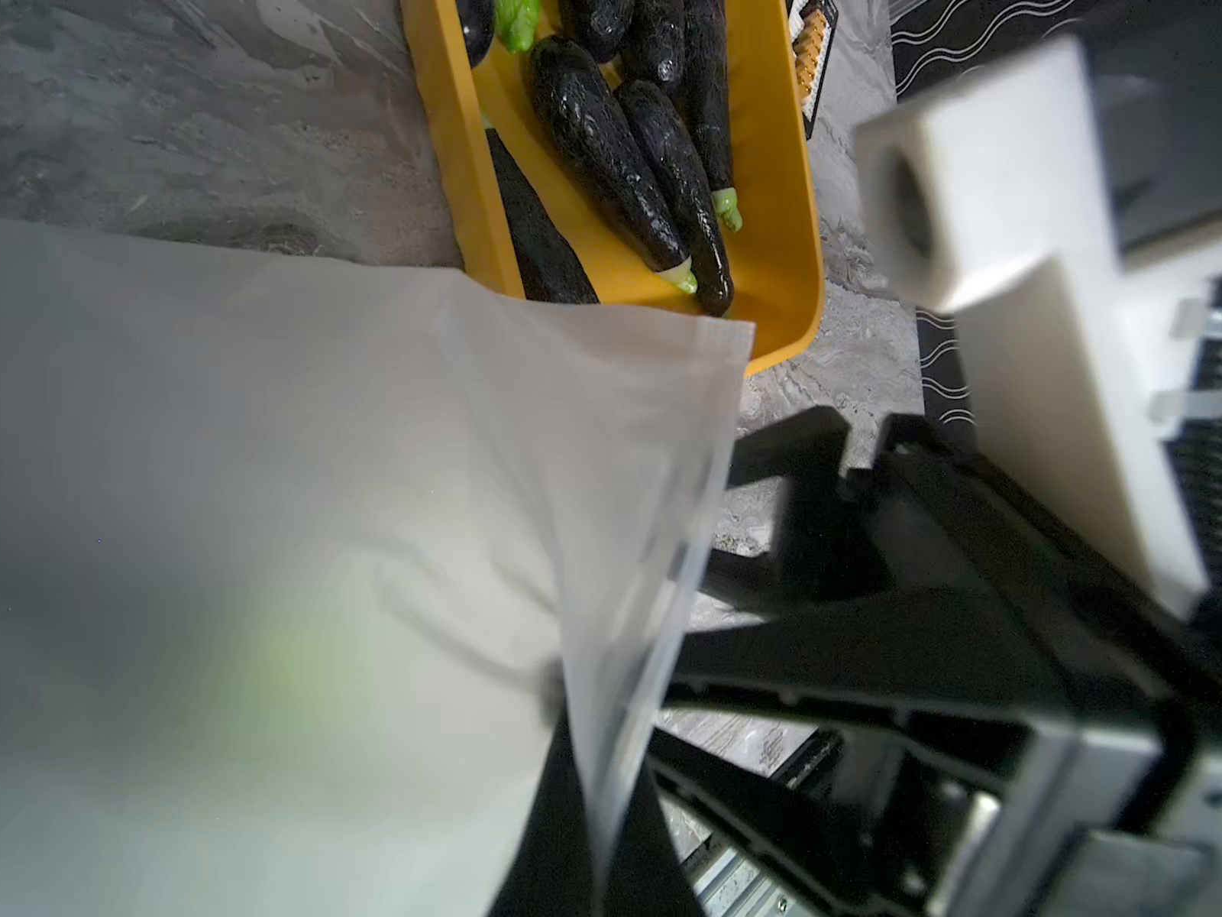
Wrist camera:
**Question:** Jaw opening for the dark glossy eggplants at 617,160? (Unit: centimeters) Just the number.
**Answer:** 3.9

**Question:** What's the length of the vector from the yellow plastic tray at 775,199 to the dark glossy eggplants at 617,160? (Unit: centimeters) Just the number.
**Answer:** 13.2

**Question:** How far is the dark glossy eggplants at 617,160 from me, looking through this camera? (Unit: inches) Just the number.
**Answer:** 11.1

